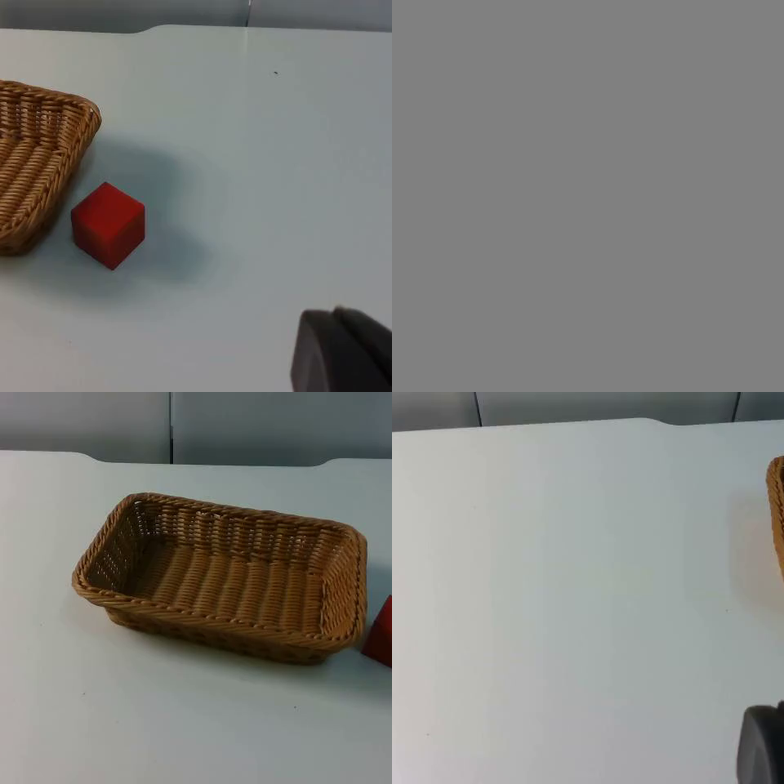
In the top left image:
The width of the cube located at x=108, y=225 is 6.9 cm.
